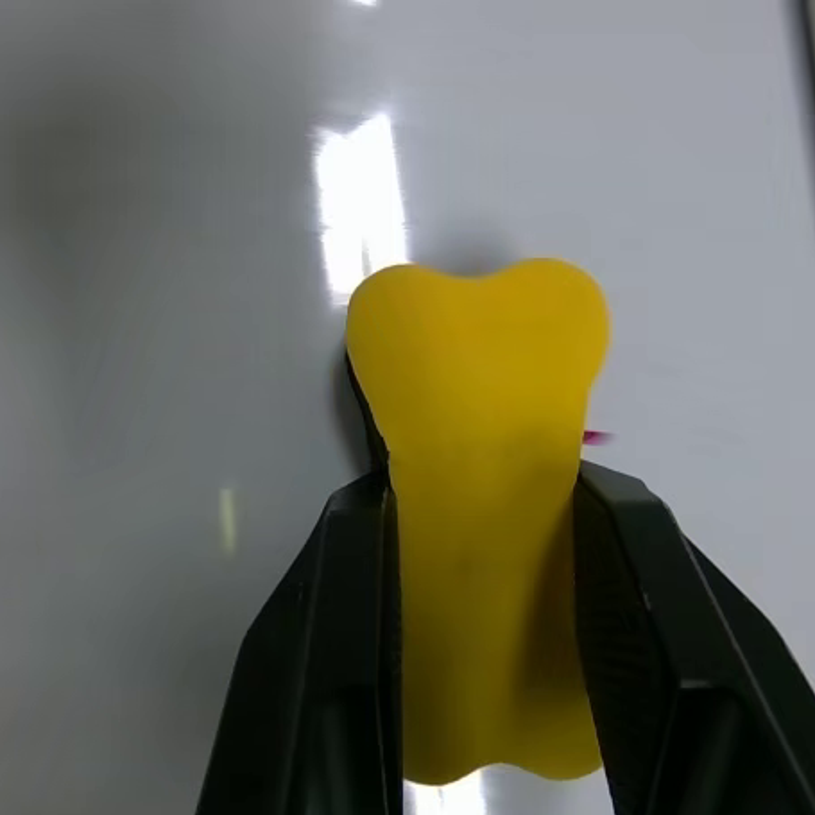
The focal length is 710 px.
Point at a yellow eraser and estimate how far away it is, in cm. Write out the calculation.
Location: (482, 520)
Endpoints: (474, 276), (498, 761)
Size in the image = √((498 - 474)² + (761 - 276)²) = 486 px
Real size ≈ 6.3 cm
Depth = focal length · real size / size in the image = 710 · 6.3 / 486 = 9.2 cm
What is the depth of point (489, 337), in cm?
9.0
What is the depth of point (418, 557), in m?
0.088
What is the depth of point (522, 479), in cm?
8.9
